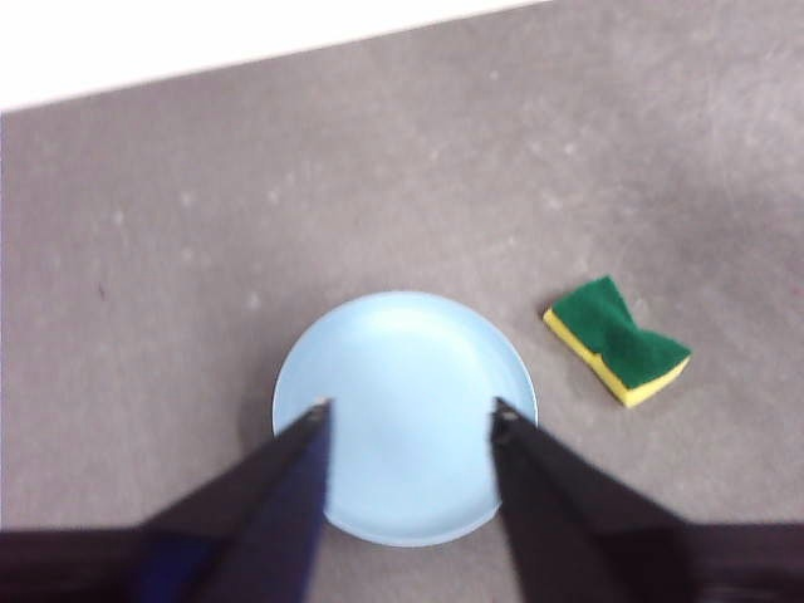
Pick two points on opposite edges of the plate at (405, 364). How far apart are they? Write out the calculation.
Physical size ≈ 20.2 cm
Opposite edges: (348, 532), (450, 301)
Size in pixels = √((450 - 348)² + (532 - 301)²) = 253 px
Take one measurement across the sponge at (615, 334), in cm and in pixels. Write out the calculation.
Physical size ≈ 10.7 cm
Opposite edges: (572, 290), (665, 386)
Size in pixels = √((665 - 572)² + (386 - 290)²) = 134 px
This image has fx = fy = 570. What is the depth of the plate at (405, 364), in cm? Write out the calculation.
Distance from the camera = focal length × physical size / size in pixels = 570 × 20.2 / 253 = 45.5 cm
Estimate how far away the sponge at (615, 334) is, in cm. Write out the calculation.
Distance from the camera = focal length × physical size / size in pixels = 570 × 10.7 / 134 = 45.5 cm
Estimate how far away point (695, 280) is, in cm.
55.4
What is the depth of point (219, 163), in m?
0.60
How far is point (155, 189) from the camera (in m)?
0.58
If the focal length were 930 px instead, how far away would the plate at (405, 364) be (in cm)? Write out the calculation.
Distance from the camera = focal length × physical size / size in pixels = 930 × 20.2 / 253 = 74.3 cm
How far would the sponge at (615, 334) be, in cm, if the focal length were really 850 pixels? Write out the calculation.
Distance from the camera = focal length × physical size / size in pixels = 850 × 10.7 / 134 = 67.9 cm
